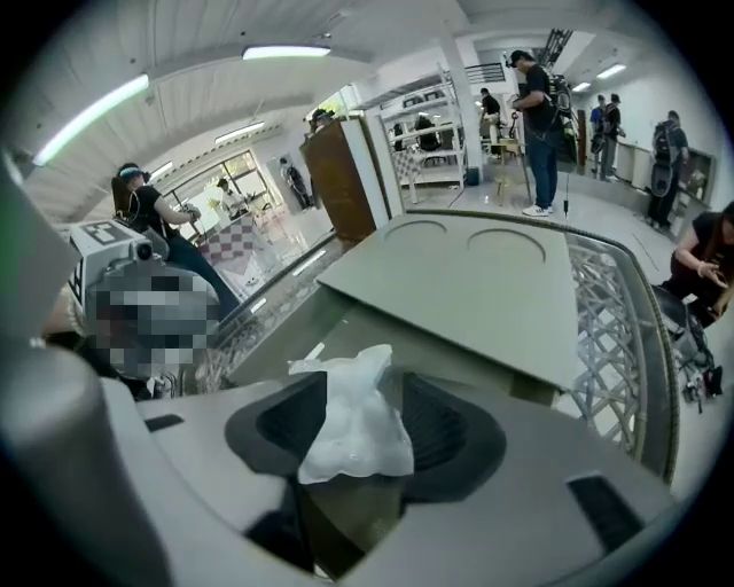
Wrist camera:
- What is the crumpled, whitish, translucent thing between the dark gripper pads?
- It looks like a small, soft plastic bag or packet.
- Looking at this photo, what's the depth of pixel [431, 241]? A rough figure will do.
- Approximately 188 mm
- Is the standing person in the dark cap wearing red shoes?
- No, the shoes are white.
- Depth estimate for pixel [264, 278], please. A rough figure will do.
- Approximately 2091 mm
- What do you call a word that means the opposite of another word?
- A word that means the opposite of another is called an antonym.
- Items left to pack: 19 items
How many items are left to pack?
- 19 items
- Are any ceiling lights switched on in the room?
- Yes, several are on.
- nearer the camera? pixel [306, 194] or the spot at [470, 282]
- The spot at [470, 282]
